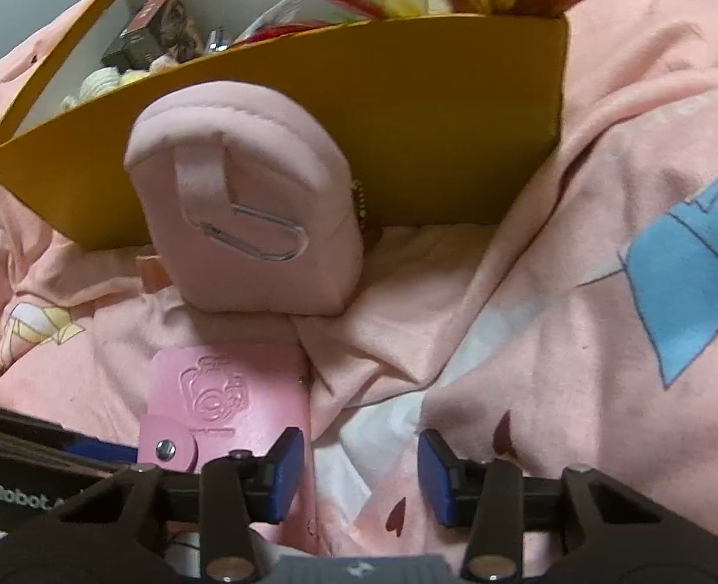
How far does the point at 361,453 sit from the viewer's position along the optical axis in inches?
7.52

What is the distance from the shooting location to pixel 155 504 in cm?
7.2

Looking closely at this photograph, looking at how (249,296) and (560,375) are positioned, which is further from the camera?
(249,296)

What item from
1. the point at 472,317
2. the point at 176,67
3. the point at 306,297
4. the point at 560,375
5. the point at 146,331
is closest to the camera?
the point at 560,375

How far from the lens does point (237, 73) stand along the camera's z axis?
145mm

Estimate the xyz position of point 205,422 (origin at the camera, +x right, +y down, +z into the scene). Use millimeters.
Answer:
(-69, 57, 185)

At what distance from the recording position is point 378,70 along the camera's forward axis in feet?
0.466

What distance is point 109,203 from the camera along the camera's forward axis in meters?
0.224

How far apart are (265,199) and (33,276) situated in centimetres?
24.0

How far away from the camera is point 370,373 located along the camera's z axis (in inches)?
7.63

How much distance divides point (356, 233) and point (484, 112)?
0.074 m

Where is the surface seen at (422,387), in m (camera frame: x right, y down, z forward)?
(0.027, 0.040, 0.185)

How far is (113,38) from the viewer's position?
28.2 cm

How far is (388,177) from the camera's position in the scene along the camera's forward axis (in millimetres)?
194

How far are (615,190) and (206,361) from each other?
0.620ft

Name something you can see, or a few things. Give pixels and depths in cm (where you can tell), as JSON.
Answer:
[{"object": "padded pink pouch", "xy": [244, 212], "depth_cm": 14.5}, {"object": "bedspread", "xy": [638, 409]}, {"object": "yellow box", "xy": [430, 110], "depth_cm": 15.6}]

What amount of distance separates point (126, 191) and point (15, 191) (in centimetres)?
8.6

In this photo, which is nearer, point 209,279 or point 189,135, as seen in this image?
point 189,135
